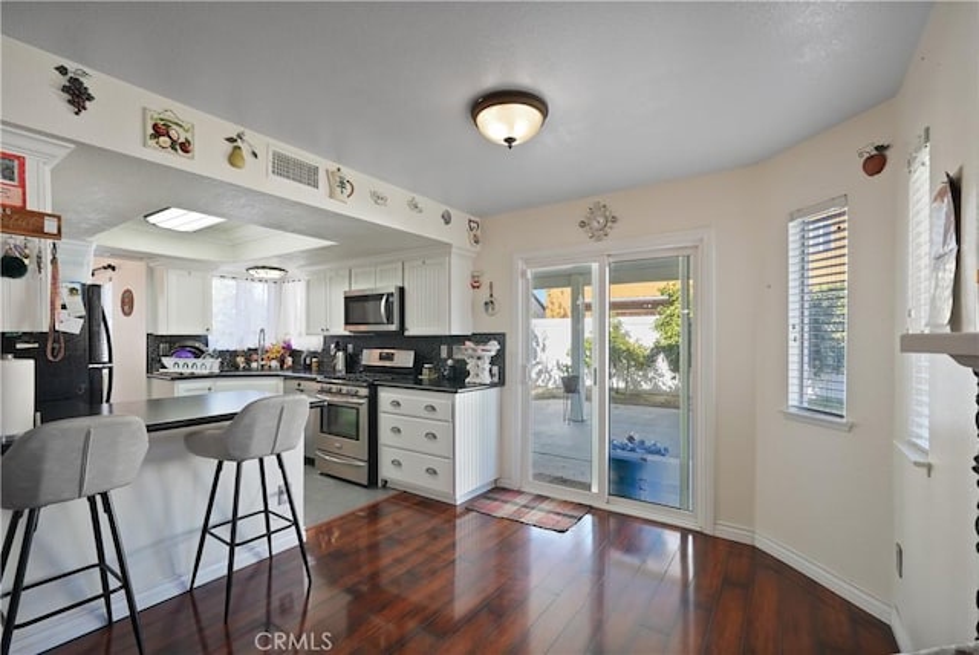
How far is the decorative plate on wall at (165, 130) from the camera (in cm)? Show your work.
Edges: (143, 134), (195, 134)
Physical size ≈ 23.3 cm
Size in pixels = 195 - 143 = 52 px
Focal length ≈ 450 px
Distance from the camera = focal length · physical size / size in pixels = 450 · 23.3 / 52 = 201.6 cm
